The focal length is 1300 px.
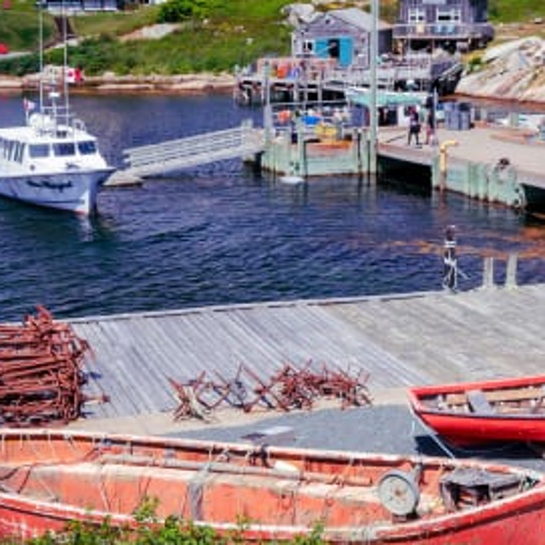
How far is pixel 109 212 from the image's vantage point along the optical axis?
46.5 meters

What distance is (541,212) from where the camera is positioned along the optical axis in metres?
42.8

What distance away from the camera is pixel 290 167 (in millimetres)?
52969

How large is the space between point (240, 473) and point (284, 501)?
84 centimetres

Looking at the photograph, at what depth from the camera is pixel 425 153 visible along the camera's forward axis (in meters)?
50.8

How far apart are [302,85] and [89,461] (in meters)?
57.7

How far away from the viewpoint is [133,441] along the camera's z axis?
671 inches

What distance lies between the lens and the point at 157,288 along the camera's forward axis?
3391 centimetres

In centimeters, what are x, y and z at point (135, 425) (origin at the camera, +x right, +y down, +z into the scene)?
(-203, 228, 1965)

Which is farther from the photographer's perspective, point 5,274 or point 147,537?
point 5,274

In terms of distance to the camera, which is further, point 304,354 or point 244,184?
point 244,184

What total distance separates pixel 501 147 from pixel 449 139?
311cm

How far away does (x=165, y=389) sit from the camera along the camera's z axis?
21.4 meters

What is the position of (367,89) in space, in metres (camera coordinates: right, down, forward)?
(5.04, -9.77, 69.05)

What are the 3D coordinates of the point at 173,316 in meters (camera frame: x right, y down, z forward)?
(-1.93, 0.87, 25.77)

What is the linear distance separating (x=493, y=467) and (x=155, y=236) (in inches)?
1088

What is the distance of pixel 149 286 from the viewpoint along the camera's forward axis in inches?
1346

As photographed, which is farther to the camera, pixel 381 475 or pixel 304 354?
pixel 304 354

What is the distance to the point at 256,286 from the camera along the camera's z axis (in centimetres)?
3351

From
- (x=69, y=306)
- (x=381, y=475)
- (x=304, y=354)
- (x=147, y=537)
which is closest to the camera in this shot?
(x=147, y=537)

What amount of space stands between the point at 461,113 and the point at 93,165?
1971cm

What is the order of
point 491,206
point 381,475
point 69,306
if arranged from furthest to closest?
point 491,206 > point 69,306 > point 381,475

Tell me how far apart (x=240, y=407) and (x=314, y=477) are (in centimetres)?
461
